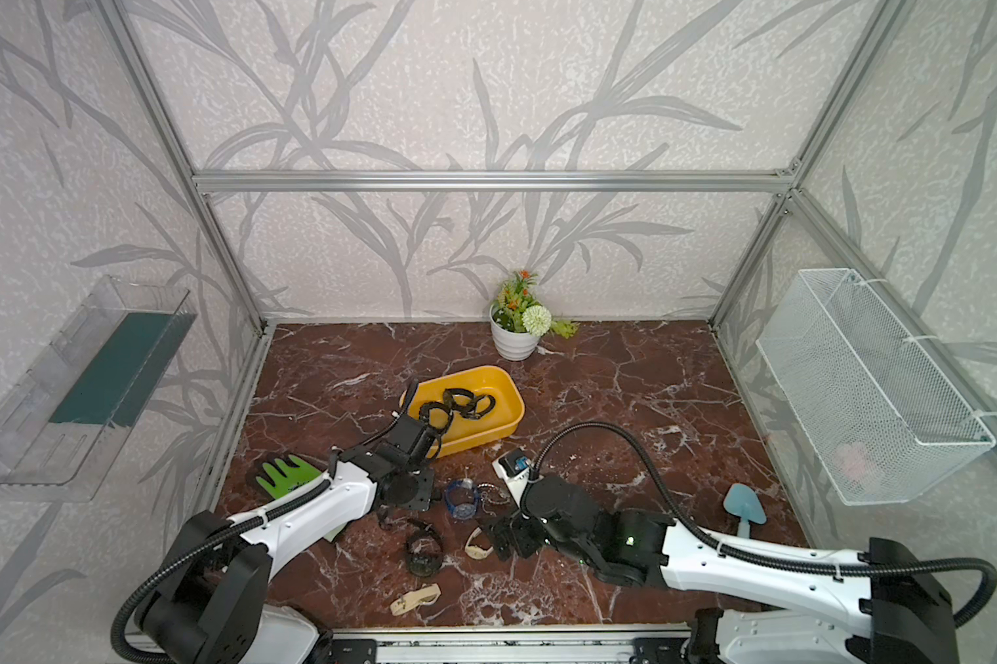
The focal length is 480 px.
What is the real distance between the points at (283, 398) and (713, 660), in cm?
92.4
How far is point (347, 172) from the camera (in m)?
0.957
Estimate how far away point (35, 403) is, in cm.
63.6
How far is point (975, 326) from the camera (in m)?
0.650
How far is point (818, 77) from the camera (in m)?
0.837
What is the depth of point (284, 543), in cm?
47.7
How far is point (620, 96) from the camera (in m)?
0.864
